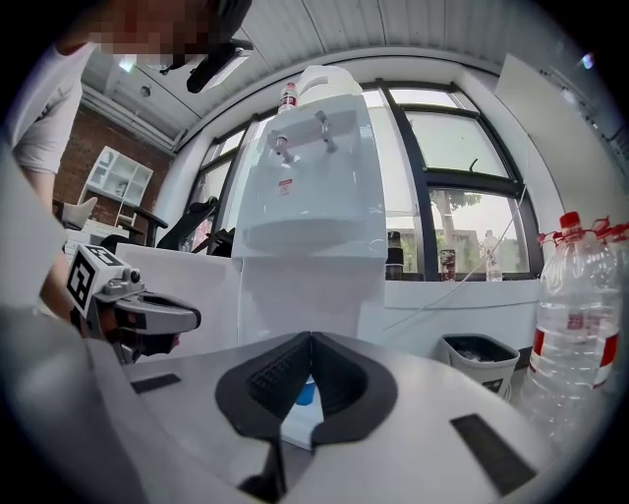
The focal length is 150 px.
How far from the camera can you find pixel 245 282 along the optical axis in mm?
303

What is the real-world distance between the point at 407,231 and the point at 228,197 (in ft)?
5.20

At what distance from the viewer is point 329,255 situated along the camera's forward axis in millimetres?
209

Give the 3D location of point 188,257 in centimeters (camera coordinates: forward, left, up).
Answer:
(25.2, 25.8, -0.1)

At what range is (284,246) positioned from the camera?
0.23m

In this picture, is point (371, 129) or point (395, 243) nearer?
point (371, 129)

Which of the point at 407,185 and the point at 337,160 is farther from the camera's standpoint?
the point at 407,185

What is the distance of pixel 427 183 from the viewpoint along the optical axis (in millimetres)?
718

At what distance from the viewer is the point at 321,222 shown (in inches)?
7.84

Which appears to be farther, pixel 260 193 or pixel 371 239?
pixel 260 193

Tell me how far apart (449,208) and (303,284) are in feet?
3.31

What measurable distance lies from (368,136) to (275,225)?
245mm

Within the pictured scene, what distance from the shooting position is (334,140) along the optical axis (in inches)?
11.30

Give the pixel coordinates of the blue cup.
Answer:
(307, 394)

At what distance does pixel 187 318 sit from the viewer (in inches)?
5.27

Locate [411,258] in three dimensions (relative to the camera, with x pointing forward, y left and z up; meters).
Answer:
(0.742, -0.539, -0.009)

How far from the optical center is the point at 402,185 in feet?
2.63

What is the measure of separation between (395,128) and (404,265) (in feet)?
3.44
